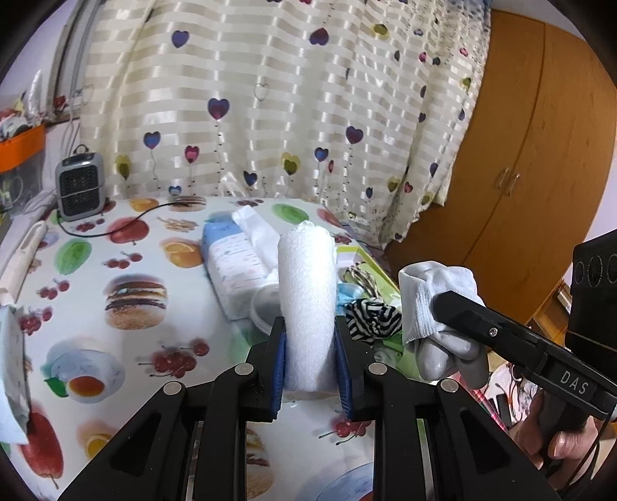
> How far is pixel (260,205) from where the picture was taken (centimetres)? Digits only.
55.6
> In this picture, how far from the camera is pixel (478,160) (centimetres)? Digits only.
73.6
> How far away does pixel (338,172) sit from the point where this was shot (centimetres)? Digits only.
81.2
> I'm trying to figure out how much farther back pixel (417,217) is than pixel (360,293). Any idea (centimetres)? Digits only.
71.4
> Give me the range from the camera to pixel (410,244). I need it in centimetres. Digits only.
110.1
> Tell me the distance between the camera and pixel (366,358). I need it in centimetres. Digits only.
8.4
